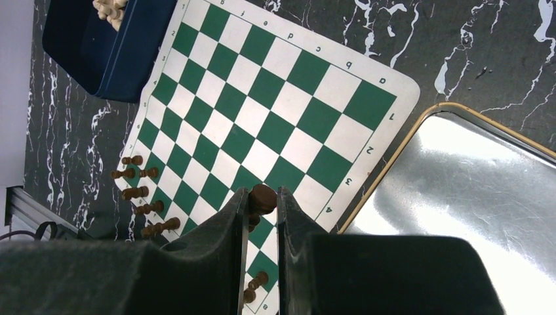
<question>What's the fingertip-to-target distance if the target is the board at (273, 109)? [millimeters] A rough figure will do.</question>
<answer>My estimate: 187 mm.</answer>
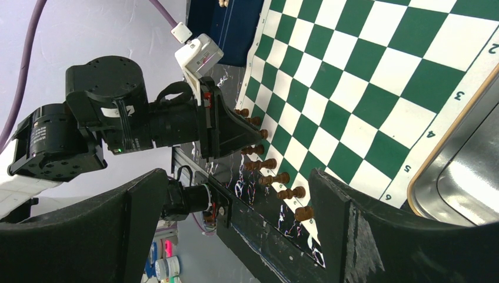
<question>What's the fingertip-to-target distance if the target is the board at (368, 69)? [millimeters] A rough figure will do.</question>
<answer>My estimate: 202 mm.</answer>
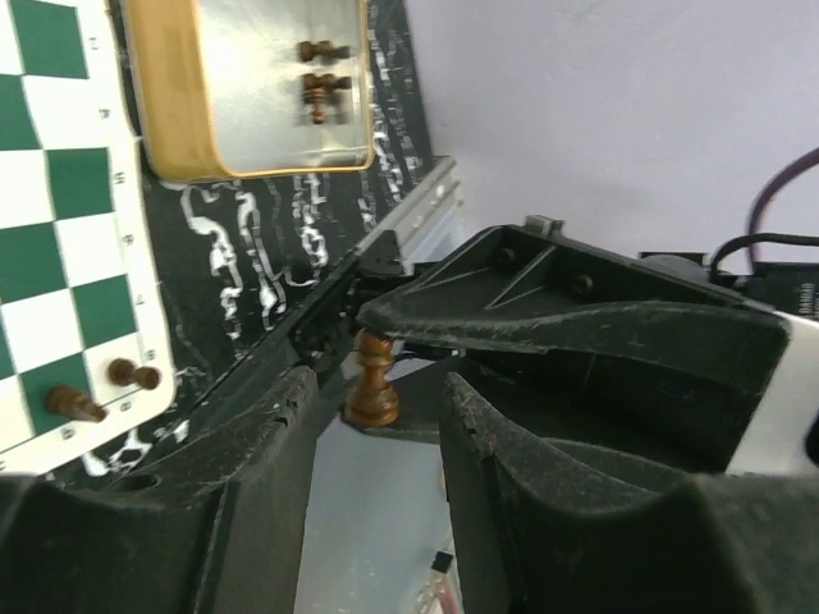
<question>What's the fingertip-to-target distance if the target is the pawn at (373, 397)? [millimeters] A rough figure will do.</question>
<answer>My estimate: 13 mm.</answer>
